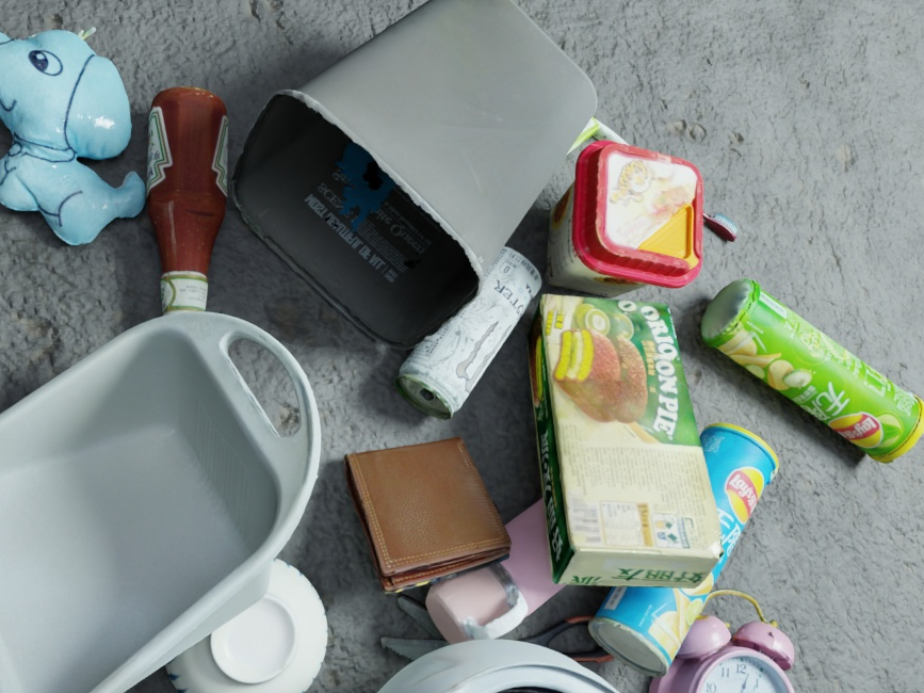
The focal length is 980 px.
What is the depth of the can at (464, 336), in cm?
80.6
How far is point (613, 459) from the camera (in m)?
0.735
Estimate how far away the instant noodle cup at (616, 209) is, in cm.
83.9
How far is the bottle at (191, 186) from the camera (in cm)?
75.0
